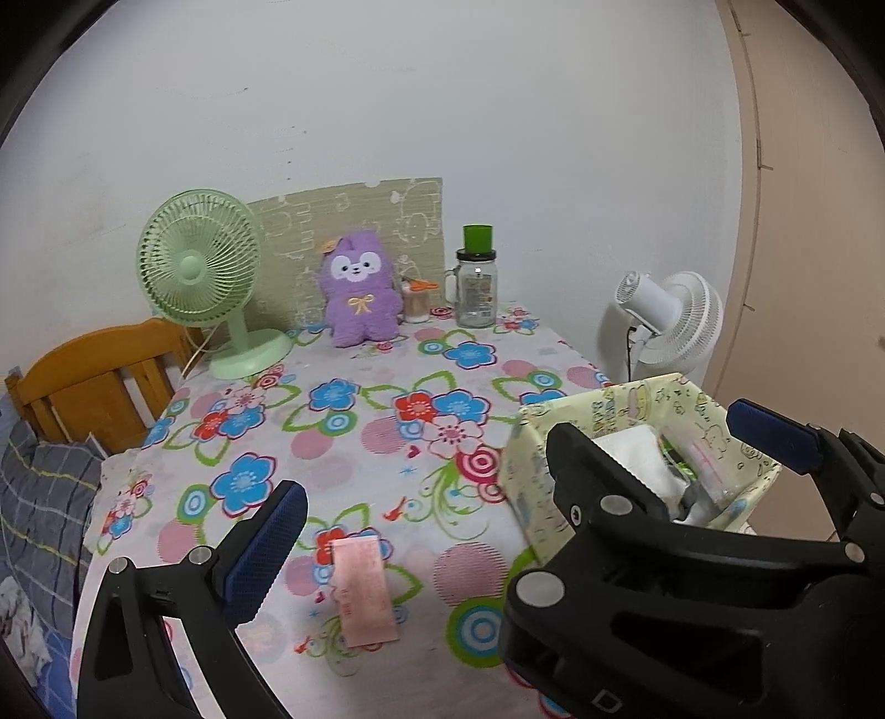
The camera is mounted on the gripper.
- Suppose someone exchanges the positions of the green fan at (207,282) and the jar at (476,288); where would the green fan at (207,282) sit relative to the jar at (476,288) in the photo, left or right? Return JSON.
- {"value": "right"}
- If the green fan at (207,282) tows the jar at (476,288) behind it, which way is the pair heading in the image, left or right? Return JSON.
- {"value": "left"}
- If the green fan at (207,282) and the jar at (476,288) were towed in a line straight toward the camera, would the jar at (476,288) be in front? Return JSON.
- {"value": "no"}
